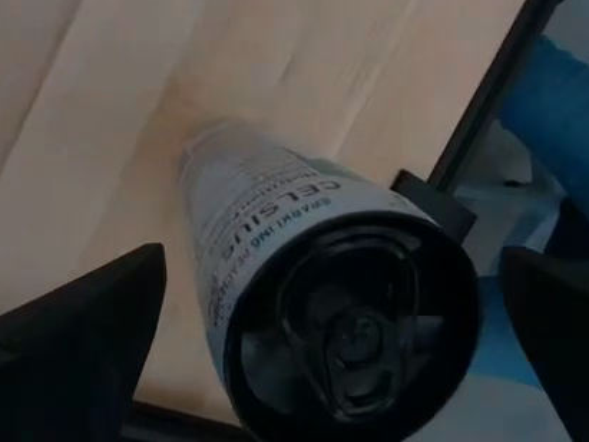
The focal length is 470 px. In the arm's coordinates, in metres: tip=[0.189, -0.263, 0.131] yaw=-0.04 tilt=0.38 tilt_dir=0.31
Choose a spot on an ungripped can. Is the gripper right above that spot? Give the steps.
Ungripped can: at (311, 286)
Spot straight below the gripper: (342, 269)
Error right in the picture ≈ -0.013 m
Error up in the picture ≈ 0.002 m
Picture right, in the arm's axes = (cos(yaw), sin(yaw)) = (cos(-0.04), sin(-0.04)) = (0.999, -0.040)
Picture up, in the arm's axes = (-sin(yaw), cos(yaw)) = (0.040, 0.999)
Move = error right * picture right + error up * picture up = -0.013 * (0.999, -0.040) + 0.002 * (0.040, 0.999) = (-0.013, 0.003) m
Goal = tip + move = (0.189, -0.263) + (-0.013, 0.003) = (0.176, -0.260) m
Length of the move = sqrt((-0.013)^2 + 0.003^2) = 0.013 m
Lined up (within 0.02 m)? 0.013 < 0.02, so yes
